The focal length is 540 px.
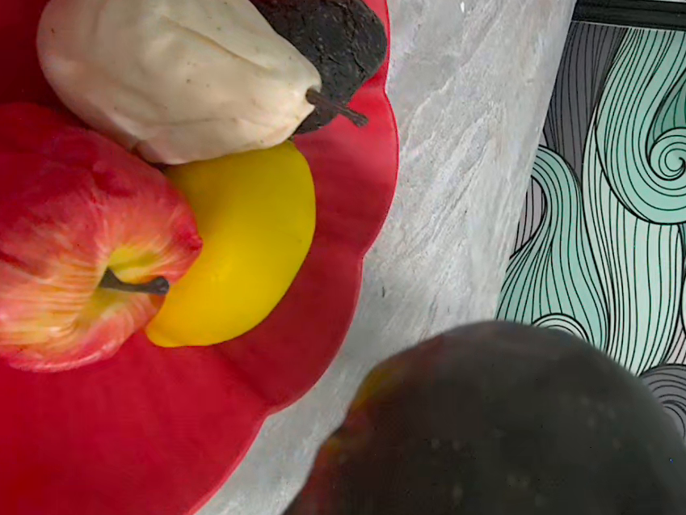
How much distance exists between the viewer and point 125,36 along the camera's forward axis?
178 millimetres

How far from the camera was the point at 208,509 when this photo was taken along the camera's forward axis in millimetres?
339

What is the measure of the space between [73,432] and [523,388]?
21.6 cm

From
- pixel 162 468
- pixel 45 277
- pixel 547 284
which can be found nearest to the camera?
pixel 45 277

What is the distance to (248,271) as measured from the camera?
9.02 inches

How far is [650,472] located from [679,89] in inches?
31.07

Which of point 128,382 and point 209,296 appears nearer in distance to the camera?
point 209,296

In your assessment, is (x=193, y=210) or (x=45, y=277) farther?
(x=193, y=210)

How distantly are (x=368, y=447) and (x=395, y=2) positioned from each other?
1.142 feet

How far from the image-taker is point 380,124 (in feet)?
0.992

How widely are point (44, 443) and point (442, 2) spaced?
351 mm

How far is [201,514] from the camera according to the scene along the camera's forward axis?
0.336m

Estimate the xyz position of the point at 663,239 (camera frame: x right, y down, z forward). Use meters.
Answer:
(0.431, -0.017, 0.658)

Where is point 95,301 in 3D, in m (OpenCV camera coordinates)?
(-0.064, 0.010, 0.178)

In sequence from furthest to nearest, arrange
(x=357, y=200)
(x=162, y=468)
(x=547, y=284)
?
1. (x=547, y=284)
2. (x=357, y=200)
3. (x=162, y=468)

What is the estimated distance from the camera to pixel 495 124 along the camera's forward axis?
1.812 ft

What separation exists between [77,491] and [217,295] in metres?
0.076

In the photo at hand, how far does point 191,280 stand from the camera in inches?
8.76

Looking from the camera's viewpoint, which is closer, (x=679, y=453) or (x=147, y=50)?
(x=679, y=453)

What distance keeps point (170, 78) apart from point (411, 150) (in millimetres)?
267

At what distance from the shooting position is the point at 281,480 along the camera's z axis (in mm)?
387

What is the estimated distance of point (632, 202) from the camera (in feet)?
2.248

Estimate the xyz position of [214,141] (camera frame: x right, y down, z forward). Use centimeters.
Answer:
(-4.0, -3.8, 19.8)
